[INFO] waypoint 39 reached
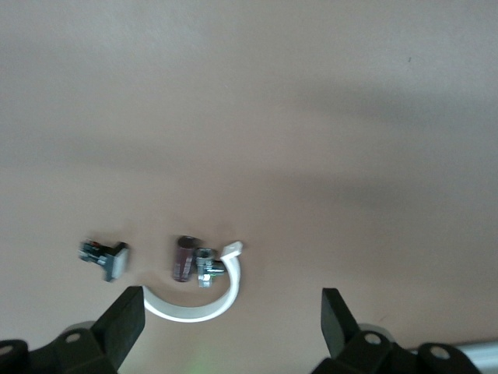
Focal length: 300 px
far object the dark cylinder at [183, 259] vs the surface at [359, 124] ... the dark cylinder at [183, 259]
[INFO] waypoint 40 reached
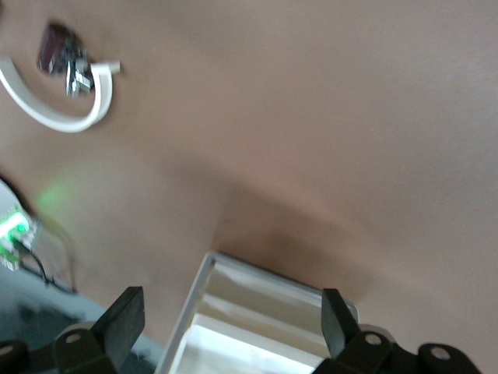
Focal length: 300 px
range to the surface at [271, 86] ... 0.349 m
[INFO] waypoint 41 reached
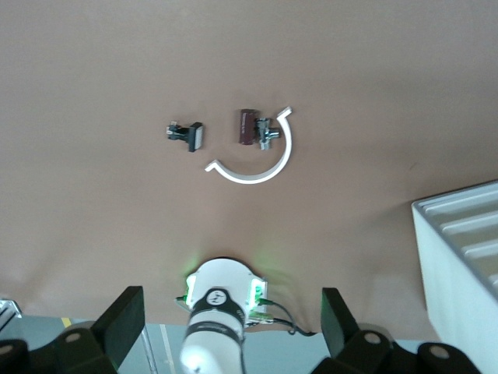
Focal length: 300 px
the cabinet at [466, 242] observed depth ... 0.504 m
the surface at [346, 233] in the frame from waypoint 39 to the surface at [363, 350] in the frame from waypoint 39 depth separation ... 0.316 m
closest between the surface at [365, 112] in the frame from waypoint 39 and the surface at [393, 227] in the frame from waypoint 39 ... the surface at [365, 112] in the frame from waypoint 39
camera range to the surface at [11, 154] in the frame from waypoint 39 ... 0.385 m
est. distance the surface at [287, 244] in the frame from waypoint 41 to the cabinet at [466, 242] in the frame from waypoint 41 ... 0.339 m
